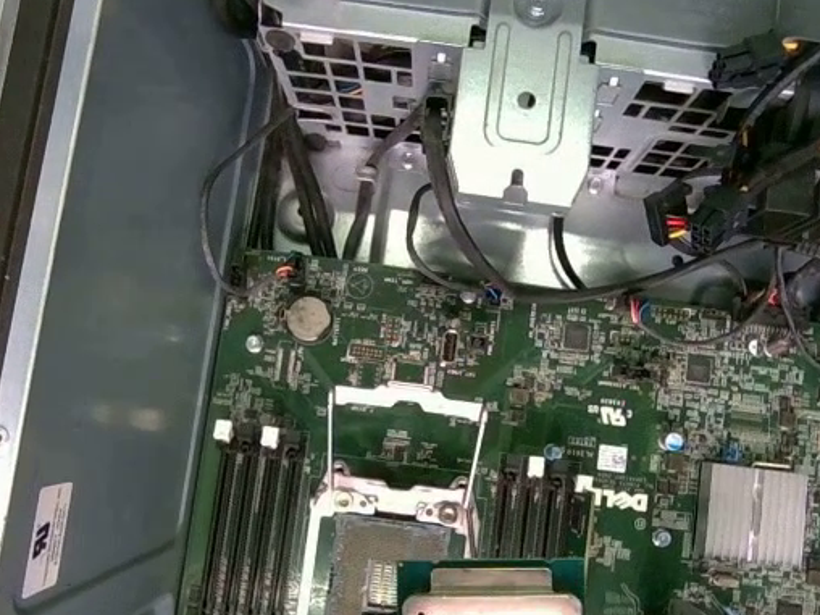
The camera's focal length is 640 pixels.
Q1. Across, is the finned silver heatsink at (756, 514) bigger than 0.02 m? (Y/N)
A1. Y

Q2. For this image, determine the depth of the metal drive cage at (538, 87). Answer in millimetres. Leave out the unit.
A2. 219

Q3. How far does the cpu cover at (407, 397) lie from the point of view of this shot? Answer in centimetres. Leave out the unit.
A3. 29.1

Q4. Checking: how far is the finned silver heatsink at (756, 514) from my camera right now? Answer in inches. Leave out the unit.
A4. 10.9

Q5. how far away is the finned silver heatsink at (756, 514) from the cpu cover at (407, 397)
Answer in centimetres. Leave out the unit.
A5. 16.1

